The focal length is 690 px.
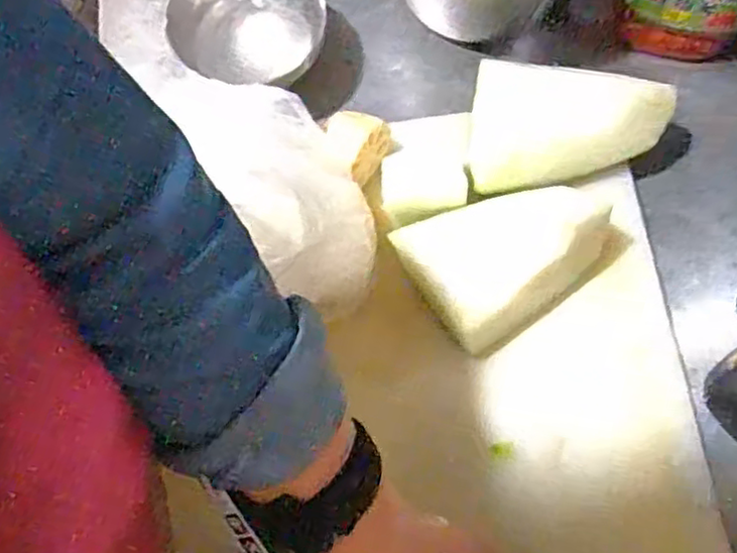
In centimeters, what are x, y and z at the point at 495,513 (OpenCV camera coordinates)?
(8.8, 16.5, 47.5)

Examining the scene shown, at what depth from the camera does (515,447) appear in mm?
487

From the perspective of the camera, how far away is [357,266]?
1.536ft

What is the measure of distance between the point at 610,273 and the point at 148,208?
0.388 m

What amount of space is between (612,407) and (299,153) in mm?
285

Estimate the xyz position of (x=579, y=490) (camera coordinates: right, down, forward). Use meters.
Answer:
(0.146, 0.149, 0.475)

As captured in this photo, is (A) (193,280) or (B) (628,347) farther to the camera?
(B) (628,347)

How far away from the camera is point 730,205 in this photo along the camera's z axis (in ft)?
1.848

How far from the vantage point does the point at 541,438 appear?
48.8cm

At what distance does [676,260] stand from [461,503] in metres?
0.253

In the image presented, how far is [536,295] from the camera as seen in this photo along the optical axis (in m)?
0.479

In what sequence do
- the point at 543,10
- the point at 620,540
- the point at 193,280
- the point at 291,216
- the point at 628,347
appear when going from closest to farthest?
the point at 193,280
the point at 291,216
the point at 620,540
the point at 628,347
the point at 543,10

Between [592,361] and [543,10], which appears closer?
[592,361]

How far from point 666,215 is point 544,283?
0.150 m

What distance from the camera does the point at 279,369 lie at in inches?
10.95

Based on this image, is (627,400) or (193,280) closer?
(193,280)

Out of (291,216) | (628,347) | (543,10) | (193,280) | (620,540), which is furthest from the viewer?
(543,10)

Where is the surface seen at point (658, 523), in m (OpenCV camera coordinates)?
(0.196, 0.167, 0.463)

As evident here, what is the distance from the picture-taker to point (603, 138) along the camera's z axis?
0.532m

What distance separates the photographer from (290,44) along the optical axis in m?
0.574

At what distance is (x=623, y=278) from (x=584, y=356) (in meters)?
0.070

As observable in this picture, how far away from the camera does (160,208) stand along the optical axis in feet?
0.783

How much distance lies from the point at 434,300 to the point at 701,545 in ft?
0.787
